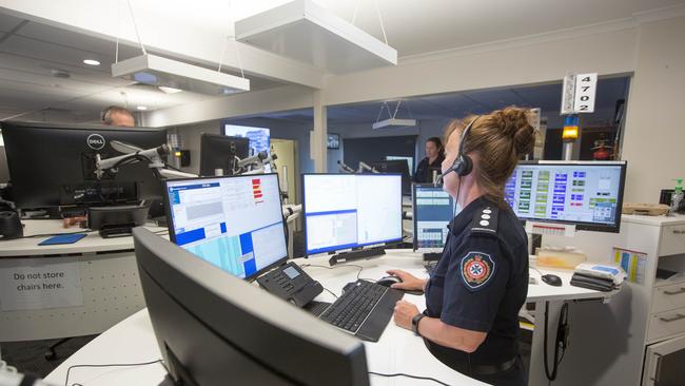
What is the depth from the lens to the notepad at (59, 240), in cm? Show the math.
Opposite edges: (38, 244), (87, 234)
True size parallel to the image plane: about 24.8 cm
Size in pixels = sqrt((87 - 38)^2 + (244 - 234)^2) = 50 px
Focal length: about 310 px
Depth = focal length * true size / size in pixels = 310 * 24.8 / 50 = 153.8 cm
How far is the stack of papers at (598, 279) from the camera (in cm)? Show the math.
Opposite edges: (572, 273), (624, 280)
True size parallel to the image plane: about 24.3 cm
Size in pixels = sqrt((624 - 572)^2 + (280 - 273)^2) = 52 px
Depth = focal length * true size / size in pixels = 310 * 24.3 / 52 = 144.9 cm
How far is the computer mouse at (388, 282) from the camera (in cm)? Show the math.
Opposite edges: (376, 281), (400, 281)
True size parallel to the image plane: about 10.7 cm
Size in pixels = 400 - 376 = 24 px
Depth = focal length * true size / size in pixels = 310 * 10.7 / 24 = 138.2 cm
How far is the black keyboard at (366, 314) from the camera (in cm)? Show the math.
Opposite edges: (327, 307), (381, 336)
True size parallel to the image plane: about 21.6 cm
Size in pixels = sqrt((381 - 327)^2 + (336 - 307)^2) = 61 px
Depth = focal length * true size / size in pixels = 310 * 21.6 / 61 = 109.8 cm
